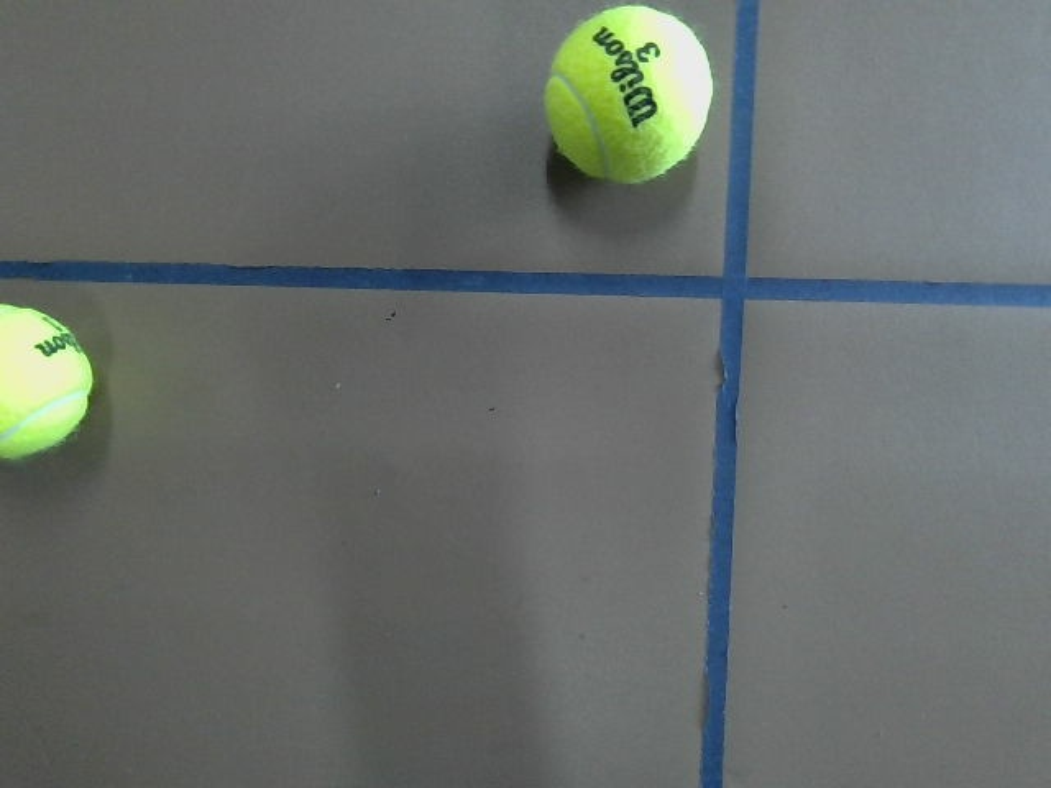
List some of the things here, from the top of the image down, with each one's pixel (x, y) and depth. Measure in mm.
yellow tennis ball: [629, 89]; 288 mm
yellow tennis ball: [46, 378]; 324 mm

